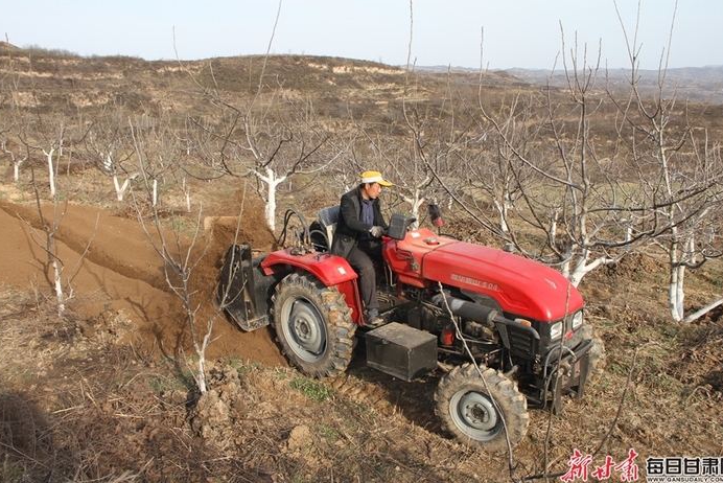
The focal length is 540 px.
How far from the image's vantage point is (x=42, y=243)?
830 centimetres

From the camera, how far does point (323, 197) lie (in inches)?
716

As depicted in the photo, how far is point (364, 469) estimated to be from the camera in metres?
3.83

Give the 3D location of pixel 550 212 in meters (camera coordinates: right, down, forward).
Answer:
(3.39, -0.52, 9.78)

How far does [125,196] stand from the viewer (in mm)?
15677

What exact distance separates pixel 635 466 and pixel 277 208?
12.0m

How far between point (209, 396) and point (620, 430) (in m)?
3.27

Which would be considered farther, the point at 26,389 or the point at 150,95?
the point at 150,95

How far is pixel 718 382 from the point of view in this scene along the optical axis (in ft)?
16.4

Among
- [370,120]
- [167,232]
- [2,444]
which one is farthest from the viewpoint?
[370,120]

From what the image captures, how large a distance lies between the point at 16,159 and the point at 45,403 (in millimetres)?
15913

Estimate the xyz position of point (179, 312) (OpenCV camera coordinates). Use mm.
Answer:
(-1997, 772, 5954)

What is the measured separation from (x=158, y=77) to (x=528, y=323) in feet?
165

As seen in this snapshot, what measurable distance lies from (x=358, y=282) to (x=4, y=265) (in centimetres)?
566

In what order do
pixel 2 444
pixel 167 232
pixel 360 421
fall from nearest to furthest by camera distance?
pixel 2 444
pixel 360 421
pixel 167 232

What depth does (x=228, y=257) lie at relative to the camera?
557 centimetres

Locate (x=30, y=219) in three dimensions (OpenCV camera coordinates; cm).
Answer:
(-617, -42, 1015)

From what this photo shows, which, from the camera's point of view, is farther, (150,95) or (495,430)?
(150,95)

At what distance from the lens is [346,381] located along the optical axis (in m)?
5.17

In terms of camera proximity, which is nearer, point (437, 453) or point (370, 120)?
point (437, 453)

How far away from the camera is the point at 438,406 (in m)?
4.17

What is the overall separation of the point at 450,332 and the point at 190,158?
58.3 feet

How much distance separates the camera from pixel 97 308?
20.1 ft
